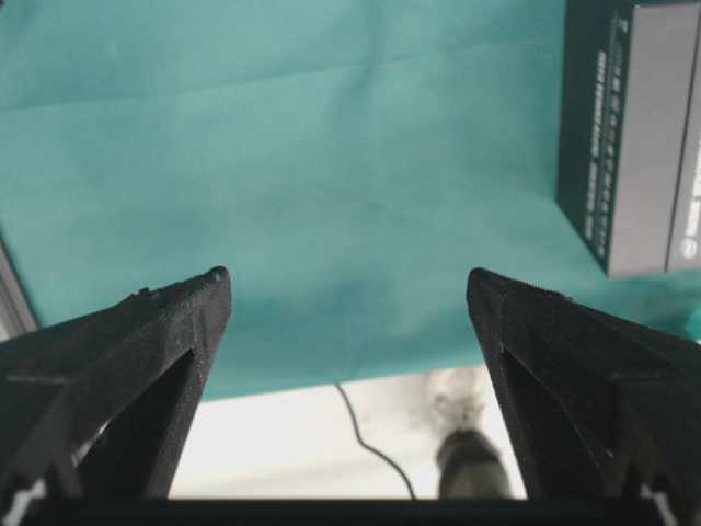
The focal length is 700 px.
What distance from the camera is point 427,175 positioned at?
448 millimetres

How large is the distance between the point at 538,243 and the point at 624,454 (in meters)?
0.40

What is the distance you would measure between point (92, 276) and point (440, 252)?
0.24 meters

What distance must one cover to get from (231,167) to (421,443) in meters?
1.30

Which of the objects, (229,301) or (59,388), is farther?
(229,301)

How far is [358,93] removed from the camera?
0.42 metres

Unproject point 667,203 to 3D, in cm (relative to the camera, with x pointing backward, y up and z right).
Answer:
(-36.7, 2.0, 17.0)

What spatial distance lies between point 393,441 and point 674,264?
1286 mm

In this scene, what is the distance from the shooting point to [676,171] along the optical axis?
358mm

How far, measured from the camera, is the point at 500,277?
0.15m

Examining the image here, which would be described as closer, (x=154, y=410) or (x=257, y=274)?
(x=154, y=410)

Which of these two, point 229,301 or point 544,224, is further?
point 544,224

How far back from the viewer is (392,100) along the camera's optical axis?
0.42 m

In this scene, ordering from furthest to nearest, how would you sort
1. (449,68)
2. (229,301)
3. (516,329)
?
(449,68)
(229,301)
(516,329)

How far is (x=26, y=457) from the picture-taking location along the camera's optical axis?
0.09m

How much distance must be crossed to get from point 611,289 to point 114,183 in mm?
352

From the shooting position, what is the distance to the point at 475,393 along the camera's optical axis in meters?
1.54

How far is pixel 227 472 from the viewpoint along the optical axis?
1.37m

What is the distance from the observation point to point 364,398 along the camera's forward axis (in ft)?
4.98

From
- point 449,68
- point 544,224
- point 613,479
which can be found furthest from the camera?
point 544,224

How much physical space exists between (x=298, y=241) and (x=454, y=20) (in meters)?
0.17

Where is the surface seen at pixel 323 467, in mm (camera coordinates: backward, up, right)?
(-1453, -475, -48)

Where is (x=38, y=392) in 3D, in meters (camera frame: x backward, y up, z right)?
(-0.091, -0.020, -0.041)
